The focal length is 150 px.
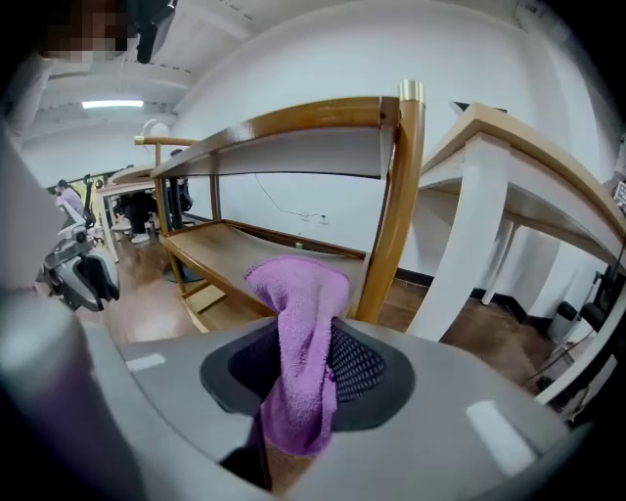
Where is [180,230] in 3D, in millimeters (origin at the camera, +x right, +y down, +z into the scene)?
(-496, -64, 444)

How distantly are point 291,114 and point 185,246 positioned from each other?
457 mm

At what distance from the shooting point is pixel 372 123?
84 mm

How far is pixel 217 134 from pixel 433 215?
1.121m

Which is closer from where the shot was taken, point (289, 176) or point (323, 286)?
point (323, 286)

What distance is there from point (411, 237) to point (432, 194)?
319mm

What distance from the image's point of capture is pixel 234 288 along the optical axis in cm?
20.8

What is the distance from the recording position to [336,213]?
1.147m

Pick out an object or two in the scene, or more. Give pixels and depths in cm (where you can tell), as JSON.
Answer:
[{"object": "white table", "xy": [509, 148]}, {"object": "cloth", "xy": [298, 295], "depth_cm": 8.8}]

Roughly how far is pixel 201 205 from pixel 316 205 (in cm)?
215.2

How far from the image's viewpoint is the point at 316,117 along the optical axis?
0.094m

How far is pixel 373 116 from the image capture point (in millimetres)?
79

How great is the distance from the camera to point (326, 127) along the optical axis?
100mm

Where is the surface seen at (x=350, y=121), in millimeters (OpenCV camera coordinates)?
(28, -93, 88)

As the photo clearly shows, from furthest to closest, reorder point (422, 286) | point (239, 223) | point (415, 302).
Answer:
point (422, 286), point (415, 302), point (239, 223)

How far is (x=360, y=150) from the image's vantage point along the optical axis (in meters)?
0.144

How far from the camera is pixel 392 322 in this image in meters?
0.692

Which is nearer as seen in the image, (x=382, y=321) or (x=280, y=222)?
(x=382, y=321)
